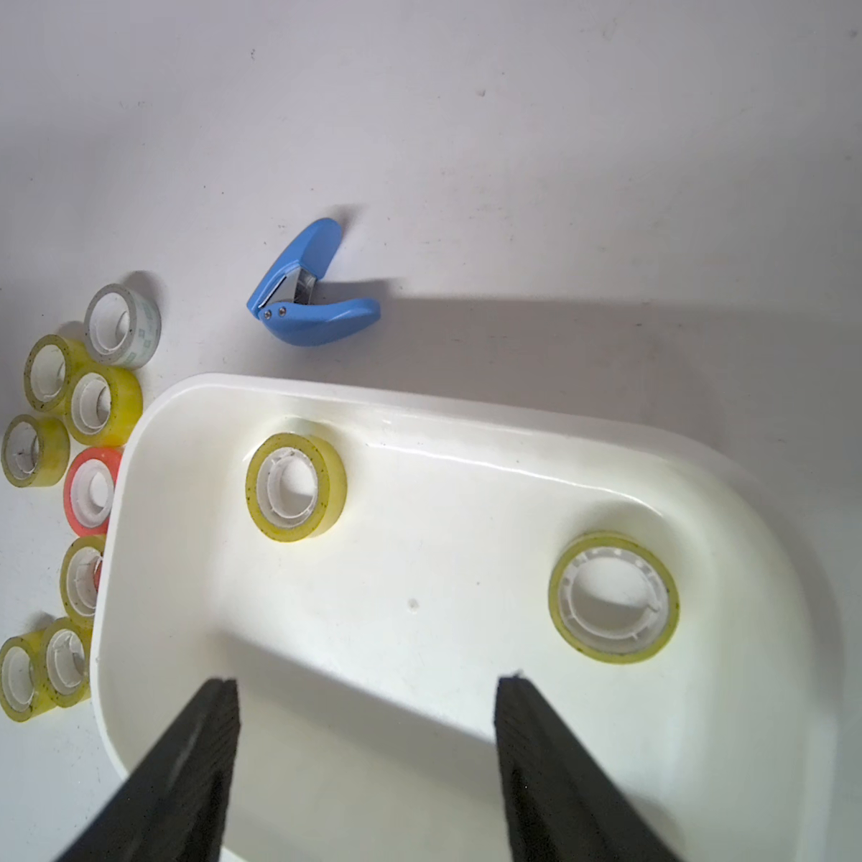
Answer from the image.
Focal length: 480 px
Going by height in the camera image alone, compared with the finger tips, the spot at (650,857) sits lower.
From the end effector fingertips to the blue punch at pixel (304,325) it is 172 millimeters.
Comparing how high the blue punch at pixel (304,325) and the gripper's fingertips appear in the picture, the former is higher.
